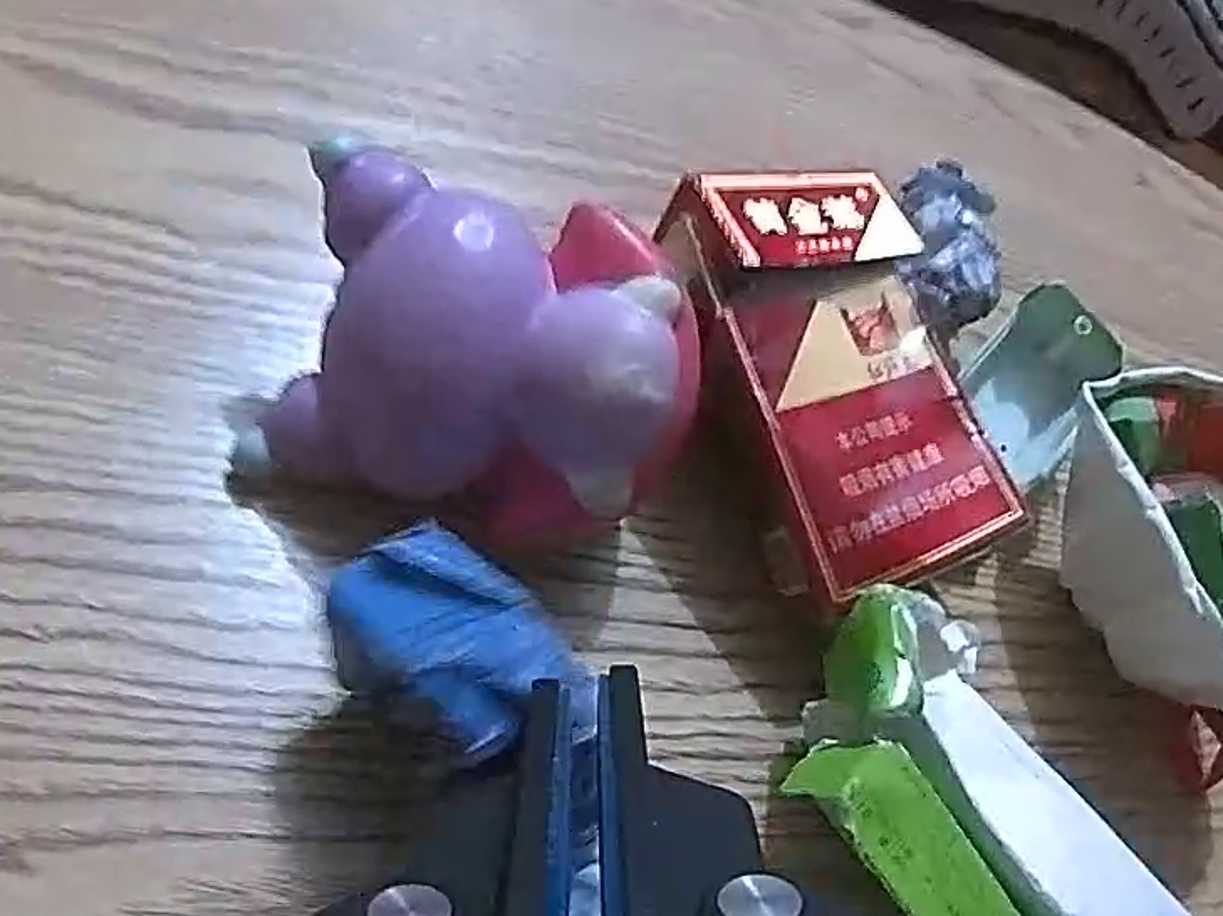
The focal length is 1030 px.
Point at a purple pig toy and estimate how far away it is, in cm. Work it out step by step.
Pixel: (455, 358)
Edge pixels: (330, 314), (690, 407)
Size in the image = sqrt((690 - 330)^2 + (407 - 314)^2) = 372 px
True size ≈ 6.1 cm
Distance from the camera = focal length * true size / size in the image = 1030 * 6.1 / 372 = 16.9 cm
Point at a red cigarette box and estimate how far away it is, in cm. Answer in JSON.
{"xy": [874, 457], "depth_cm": 19.6}
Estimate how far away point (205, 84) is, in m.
0.231
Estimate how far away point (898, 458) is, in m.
0.198
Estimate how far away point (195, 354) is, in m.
0.189
